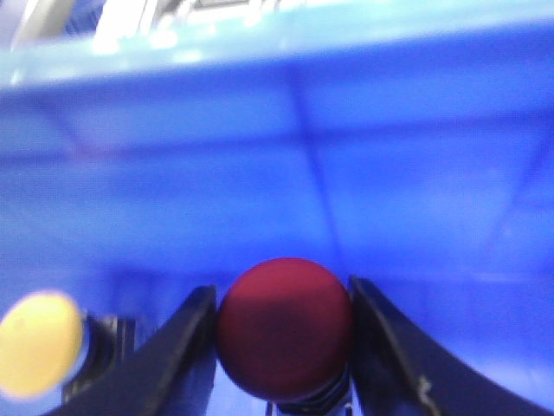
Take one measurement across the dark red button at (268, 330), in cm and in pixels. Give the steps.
Actual span ≈ 3.2 cm
Endpoints: (216, 330), (351, 330)
Span in the image = 351 - 216 = 135 px
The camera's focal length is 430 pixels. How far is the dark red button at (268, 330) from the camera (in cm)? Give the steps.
Distance = focal length * actual span / span in the image = 430 * 3.2 / 135 = 10.2 cm
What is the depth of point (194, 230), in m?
0.19
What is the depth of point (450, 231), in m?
0.17
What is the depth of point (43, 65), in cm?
10.9
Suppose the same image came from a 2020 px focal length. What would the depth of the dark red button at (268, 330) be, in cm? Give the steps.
Distance = focal length * actual span / span in the image = 2020 * 3.2 / 135 = 47.9 cm
